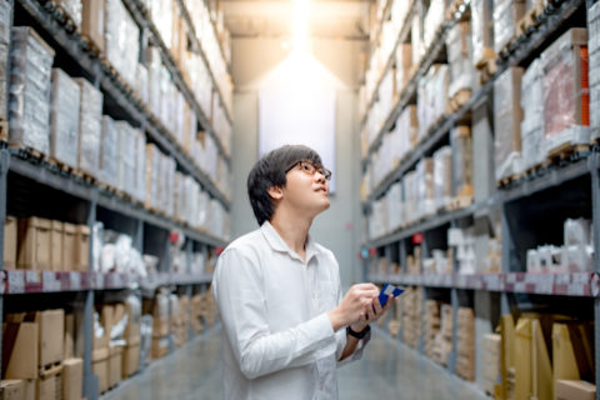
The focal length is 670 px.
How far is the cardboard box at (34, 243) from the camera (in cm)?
418.4
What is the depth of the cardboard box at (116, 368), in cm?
573.0
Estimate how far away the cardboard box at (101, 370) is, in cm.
531.6
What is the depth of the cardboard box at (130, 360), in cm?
618.0
